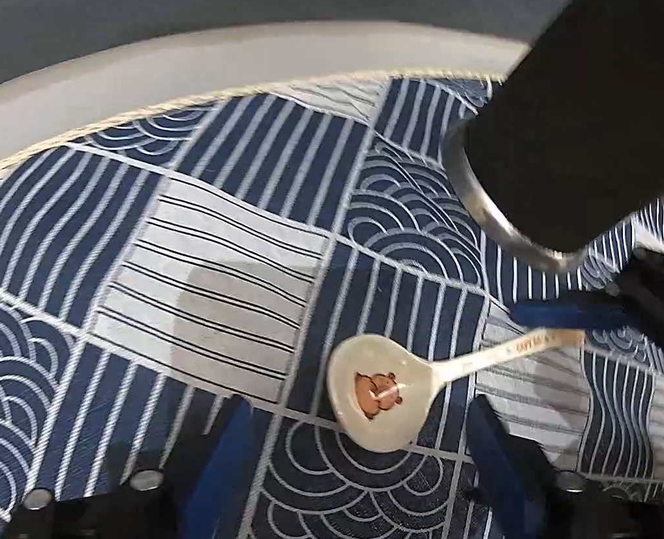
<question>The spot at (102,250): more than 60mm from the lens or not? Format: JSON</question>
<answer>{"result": true}</answer>
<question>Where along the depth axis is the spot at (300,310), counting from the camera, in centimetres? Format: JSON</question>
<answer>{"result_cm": 14.8}</answer>
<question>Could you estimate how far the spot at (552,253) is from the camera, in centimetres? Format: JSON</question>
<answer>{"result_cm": 19.8}</answer>
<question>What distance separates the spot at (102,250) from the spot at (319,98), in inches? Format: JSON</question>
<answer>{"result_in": 5.3}</answer>
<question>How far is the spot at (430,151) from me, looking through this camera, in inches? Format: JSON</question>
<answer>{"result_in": 8.4}</answer>
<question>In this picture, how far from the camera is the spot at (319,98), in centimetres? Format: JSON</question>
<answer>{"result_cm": 20.4}</answer>
